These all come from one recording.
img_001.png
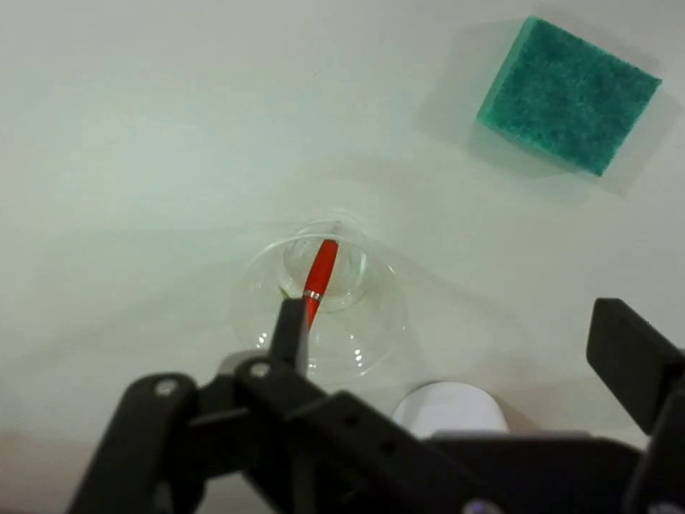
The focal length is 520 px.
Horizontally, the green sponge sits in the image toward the right.
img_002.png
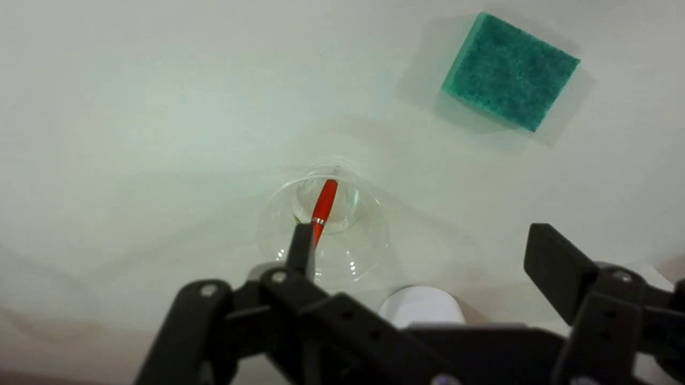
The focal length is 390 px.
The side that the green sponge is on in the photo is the right.
